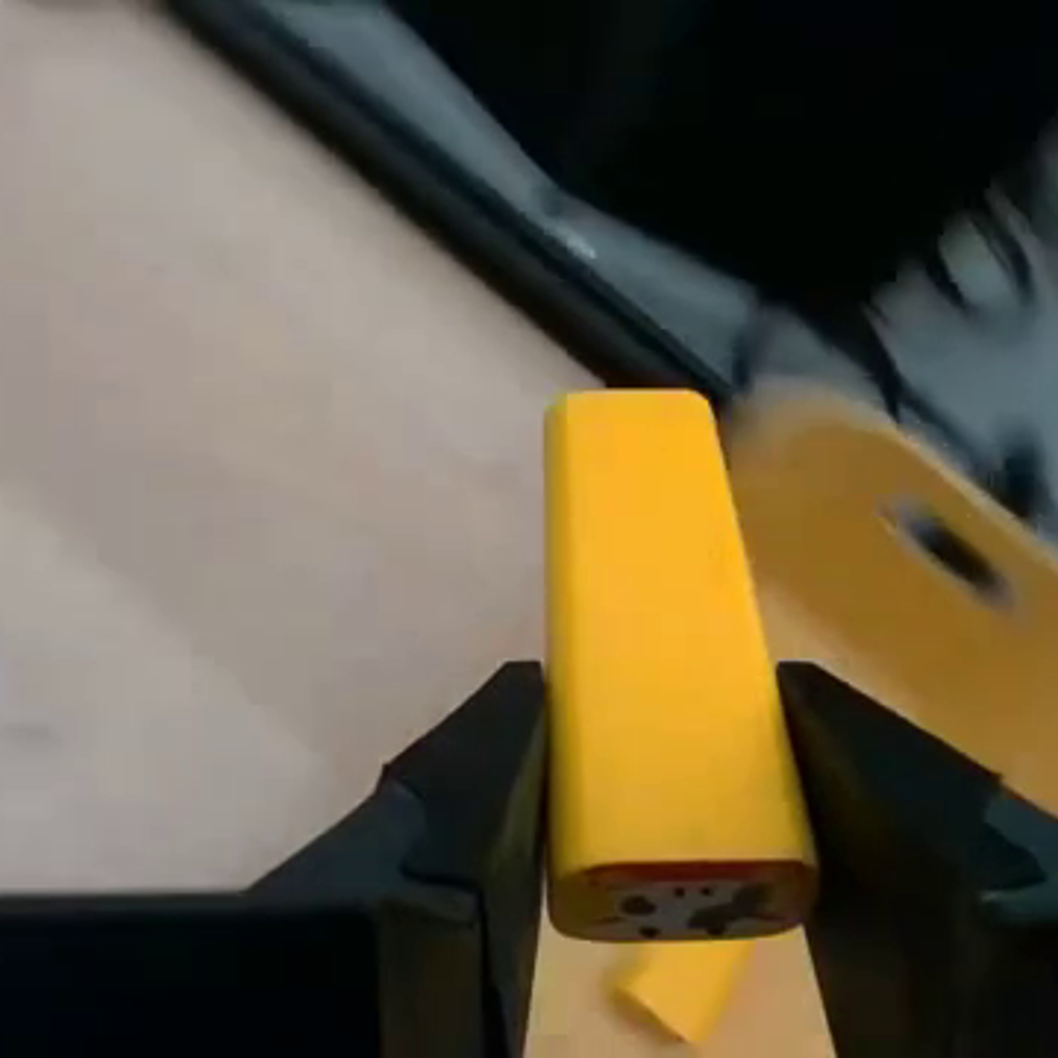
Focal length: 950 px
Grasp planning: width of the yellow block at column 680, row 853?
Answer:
about 0.9 inches
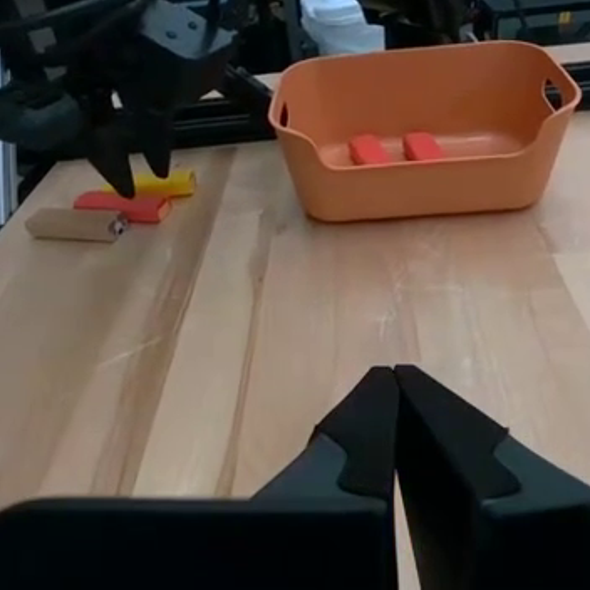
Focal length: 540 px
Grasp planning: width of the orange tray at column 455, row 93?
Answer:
about 7.3 inches
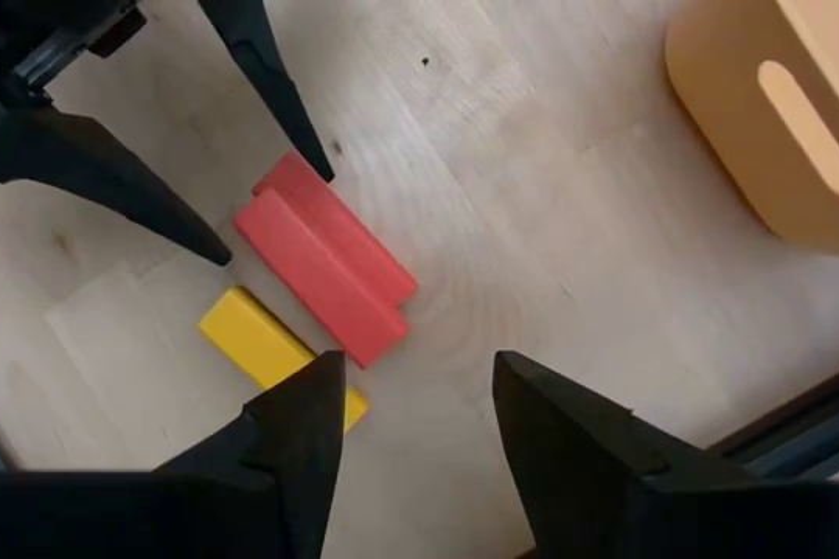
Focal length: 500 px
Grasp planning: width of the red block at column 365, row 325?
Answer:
about 0.8 inches
